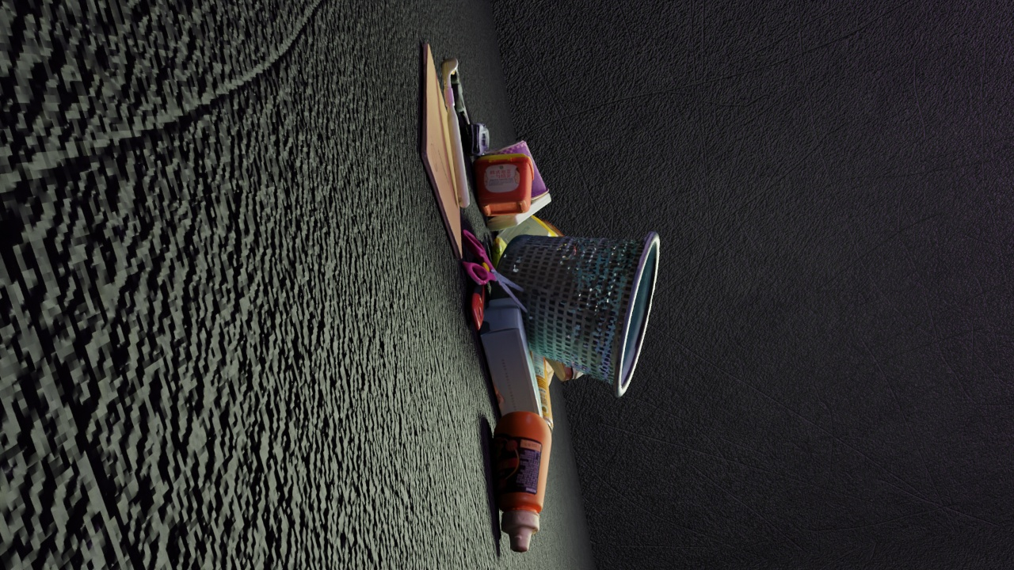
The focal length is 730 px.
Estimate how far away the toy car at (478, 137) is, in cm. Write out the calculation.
Edges: (479, 123), (480, 156)
Physical size across the line of sight ≈ 5.0 cm
Size in pixels = sqrt((480 - 479)^2 + (156 - 123)^2) = 33 px
Depth = focal length * physical size / size in pixels = 730 * 5.0 / 33 = 110.6 cm
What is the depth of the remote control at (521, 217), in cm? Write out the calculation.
Edges: (488, 228), (551, 199)
Physical size across the line of sight ≈ 11.8 cm
Size in pixels = sqrt((551 - 488)^2 + (228 - 199)^2) = 69 px
Depth = focal length * physical size / size in pixels = 730 * 11.8 / 69 = 124.8 cm
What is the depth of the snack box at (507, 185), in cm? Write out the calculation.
Edges: (503, 154), (503, 215)
Physical size across the line of sight ≈ 9.4 cm
Size in pixels = 215 - 154 = 61 px
Depth = focal length * physical size / size in pixels = 730 * 9.4 / 61 = 112.5 cm
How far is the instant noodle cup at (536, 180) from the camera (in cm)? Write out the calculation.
Edges: (501, 148), (548, 191)
Physical size across the line of sight ≈ 11.0 cm
Size in pixels = sqrt((548 - 501)^2 + (191 - 148)^2) = 64 px
Depth = focal length * physical size / size in pixels = 730 * 11.0 / 64 = 125.5 cm
